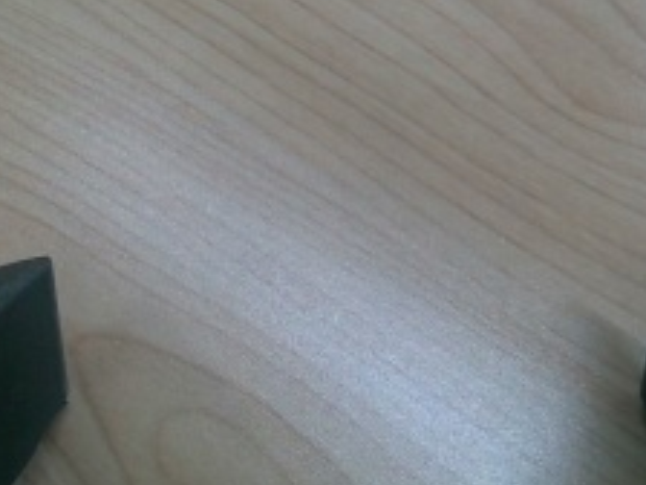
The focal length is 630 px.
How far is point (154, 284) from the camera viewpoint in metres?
0.106

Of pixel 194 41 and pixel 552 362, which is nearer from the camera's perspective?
pixel 552 362

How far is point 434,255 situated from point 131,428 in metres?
0.058

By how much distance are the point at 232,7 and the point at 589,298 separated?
3.68 inches

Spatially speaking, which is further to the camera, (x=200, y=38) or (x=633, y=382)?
(x=200, y=38)

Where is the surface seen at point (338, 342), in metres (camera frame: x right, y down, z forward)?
(0.002, 0.016, 0.103)

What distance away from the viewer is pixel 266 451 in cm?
9.4

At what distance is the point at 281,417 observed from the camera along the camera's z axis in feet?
0.317

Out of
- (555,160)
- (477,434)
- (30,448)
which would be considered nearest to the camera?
(30,448)

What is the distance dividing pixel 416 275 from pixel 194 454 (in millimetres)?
47

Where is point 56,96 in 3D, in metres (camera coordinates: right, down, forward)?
(-0.054, -0.029, 0.124)

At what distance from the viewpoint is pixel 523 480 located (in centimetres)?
9.4

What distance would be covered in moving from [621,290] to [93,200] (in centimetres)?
9.4

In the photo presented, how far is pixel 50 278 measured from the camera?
80 mm

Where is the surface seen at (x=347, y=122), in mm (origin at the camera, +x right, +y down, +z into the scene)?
(5, -23, 123)

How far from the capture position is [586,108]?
12.6 cm

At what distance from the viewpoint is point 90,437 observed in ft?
0.309

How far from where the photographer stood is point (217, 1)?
0.137 meters

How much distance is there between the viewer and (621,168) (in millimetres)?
120

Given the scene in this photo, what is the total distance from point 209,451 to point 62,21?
97 mm

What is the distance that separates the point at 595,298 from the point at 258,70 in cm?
7.7

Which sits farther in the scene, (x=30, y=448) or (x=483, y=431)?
(x=483, y=431)

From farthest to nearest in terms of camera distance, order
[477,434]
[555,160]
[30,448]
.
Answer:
[555,160] → [477,434] → [30,448]
